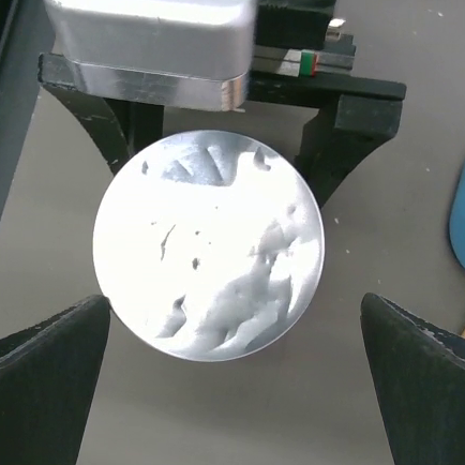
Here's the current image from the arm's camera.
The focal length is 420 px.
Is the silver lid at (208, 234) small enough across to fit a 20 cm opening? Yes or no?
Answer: Yes
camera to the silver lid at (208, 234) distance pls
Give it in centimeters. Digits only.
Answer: 15
